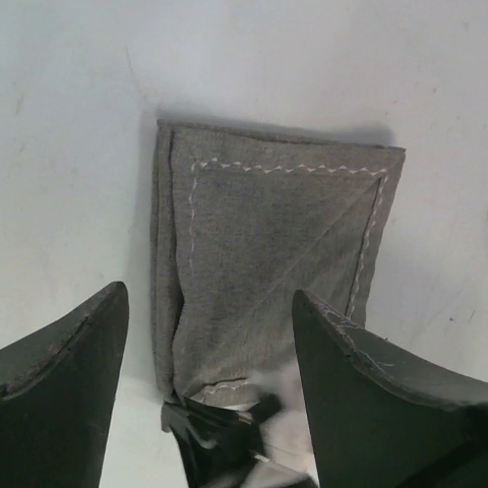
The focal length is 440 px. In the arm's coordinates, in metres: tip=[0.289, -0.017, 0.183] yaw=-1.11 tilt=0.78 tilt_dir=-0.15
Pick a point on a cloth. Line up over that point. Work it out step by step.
Cloth: pixel (271, 200)
Spot straight below the gripper: (84, 213)
Error right in the picture ≈ 0.153 m
Error up in the picture ≈ -0.003 m
Picture right, in the arm's axes = (cos(yaw), sin(yaw)) = (cos(-1.11), sin(-1.11)) = (0.445, -0.896)
Picture up, in the arm's axes = (-sin(yaw), cos(yaw)) = (0.896, 0.445)
Move = error right * picture right + error up * picture up = 0.153 * (0.445, -0.896) + (-0.003) * (0.896, 0.445) = (0.065, -0.138) m
Goal = tip + move = (0.289, -0.017) + (0.065, -0.138) = (0.354, -0.155) m
Length of the move = sqrt(0.065^2 + (-0.138)^2) = 0.153 m
Lined up before moving (within 0.02 m)? 0.153 >= 0.02, so no
